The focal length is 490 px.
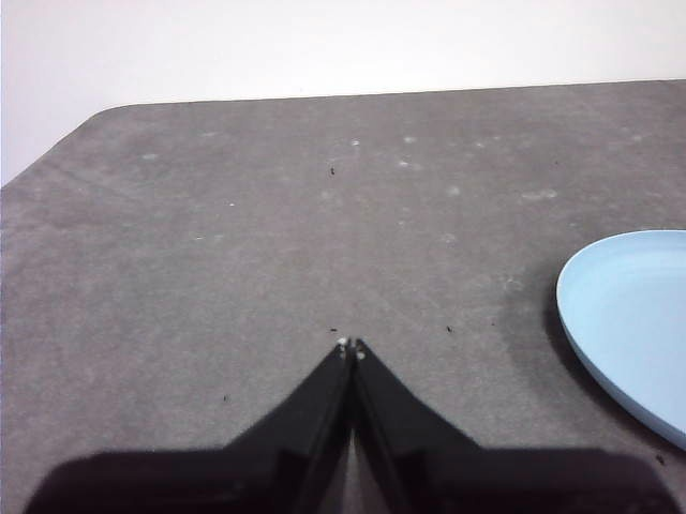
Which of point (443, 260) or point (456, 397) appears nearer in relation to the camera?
point (456, 397)

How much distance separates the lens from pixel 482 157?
536 mm

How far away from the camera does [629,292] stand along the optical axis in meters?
0.33

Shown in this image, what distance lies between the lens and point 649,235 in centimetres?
34.7

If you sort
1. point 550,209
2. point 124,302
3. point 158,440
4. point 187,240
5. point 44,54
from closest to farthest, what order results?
point 158,440
point 124,302
point 187,240
point 550,209
point 44,54

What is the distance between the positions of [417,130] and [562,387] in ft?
1.38

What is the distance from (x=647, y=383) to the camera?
26.2 centimetres

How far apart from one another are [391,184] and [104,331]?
0.29 m

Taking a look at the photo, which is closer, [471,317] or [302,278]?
[471,317]

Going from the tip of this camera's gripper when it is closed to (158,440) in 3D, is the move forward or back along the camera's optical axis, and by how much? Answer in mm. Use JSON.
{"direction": "forward", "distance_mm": 124}

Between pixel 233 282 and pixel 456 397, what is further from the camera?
pixel 233 282

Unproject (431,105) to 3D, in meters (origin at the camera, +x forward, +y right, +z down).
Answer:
(0.701, 0.115, -0.220)

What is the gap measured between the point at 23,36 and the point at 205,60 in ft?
0.83

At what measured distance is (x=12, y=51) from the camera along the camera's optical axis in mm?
696

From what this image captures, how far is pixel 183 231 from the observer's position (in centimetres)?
42.0

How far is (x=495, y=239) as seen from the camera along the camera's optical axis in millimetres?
397

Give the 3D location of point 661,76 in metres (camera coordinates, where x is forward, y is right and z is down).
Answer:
(0.771, 0.491, -0.288)

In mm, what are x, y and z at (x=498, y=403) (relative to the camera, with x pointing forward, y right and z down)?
(260, 78, 77)

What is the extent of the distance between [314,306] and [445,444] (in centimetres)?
25.5

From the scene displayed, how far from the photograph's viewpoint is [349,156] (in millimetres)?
551

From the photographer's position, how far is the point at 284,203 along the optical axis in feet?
1.50

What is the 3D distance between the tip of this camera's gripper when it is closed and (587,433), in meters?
0.18

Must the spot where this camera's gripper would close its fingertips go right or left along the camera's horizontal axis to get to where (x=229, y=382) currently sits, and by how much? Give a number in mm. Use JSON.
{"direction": "left", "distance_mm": 70}

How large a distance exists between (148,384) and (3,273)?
190 millimetres

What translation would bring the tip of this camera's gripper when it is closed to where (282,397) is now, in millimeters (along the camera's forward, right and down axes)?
(143, -39, 47)

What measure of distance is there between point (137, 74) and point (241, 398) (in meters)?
0.63

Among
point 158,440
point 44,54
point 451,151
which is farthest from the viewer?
point 44,54
